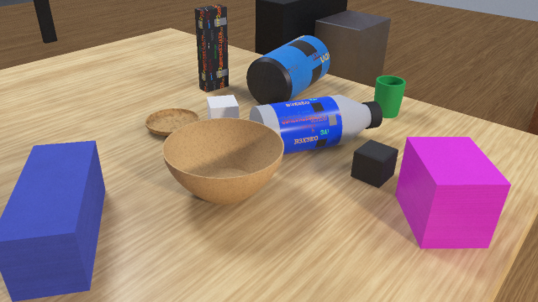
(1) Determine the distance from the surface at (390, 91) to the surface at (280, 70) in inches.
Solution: 5.3 inches
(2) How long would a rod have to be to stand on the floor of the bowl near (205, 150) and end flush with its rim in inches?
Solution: 1.7 inches
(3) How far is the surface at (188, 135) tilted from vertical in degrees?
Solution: 17°
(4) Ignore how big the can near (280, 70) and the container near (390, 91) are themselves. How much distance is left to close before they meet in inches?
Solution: 3.3 inches
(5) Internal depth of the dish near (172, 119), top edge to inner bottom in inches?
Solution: 0.3 inches
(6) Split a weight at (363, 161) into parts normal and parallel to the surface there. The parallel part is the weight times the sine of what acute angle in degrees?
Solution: 90°
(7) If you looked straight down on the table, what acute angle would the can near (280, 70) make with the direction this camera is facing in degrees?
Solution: 30°
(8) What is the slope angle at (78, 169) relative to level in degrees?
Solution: 0°
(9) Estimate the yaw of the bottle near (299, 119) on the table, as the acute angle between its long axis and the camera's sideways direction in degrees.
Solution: 20°
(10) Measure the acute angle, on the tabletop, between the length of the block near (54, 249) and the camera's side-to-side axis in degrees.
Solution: 77°
